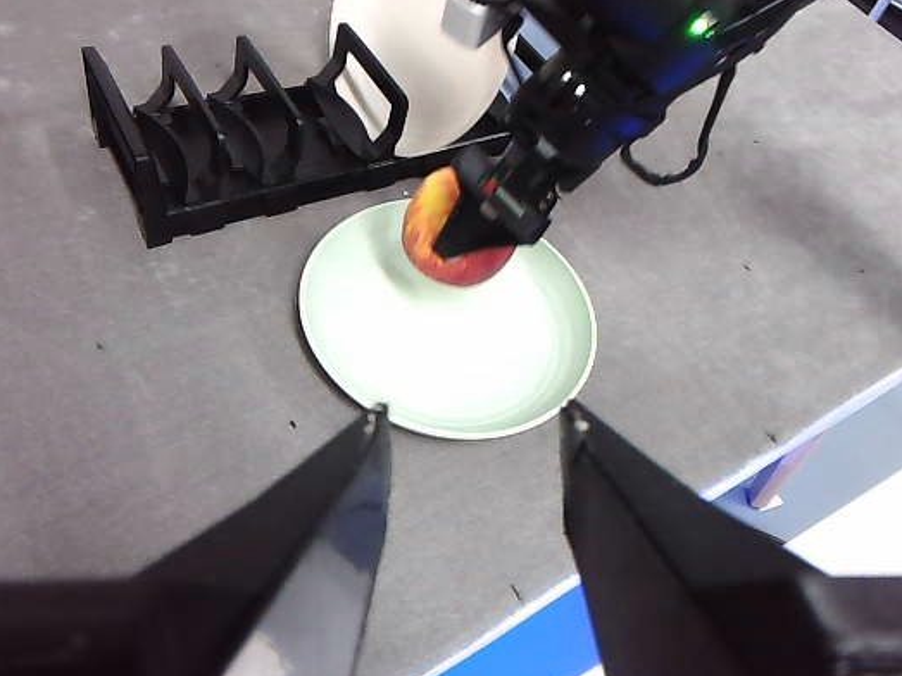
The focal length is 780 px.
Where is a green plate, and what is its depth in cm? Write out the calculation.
Pixel: (363, 330)
Edges: (300, 280), (588, 372)
Size in the image = √((588 - 300)² + (372 - 280)²) = 302 px
Actual size ≈ 19.8 cm
Distance = focal length · actual size / size in the image = 780 · 19.8 / 302 = 51.1 cm
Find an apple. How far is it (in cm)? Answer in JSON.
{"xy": [430, 219], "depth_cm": 47.7}
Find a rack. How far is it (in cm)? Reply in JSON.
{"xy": [207, 166], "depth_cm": 55.2}
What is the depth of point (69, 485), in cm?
41.5
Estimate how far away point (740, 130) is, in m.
0.775
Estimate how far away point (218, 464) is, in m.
0.441
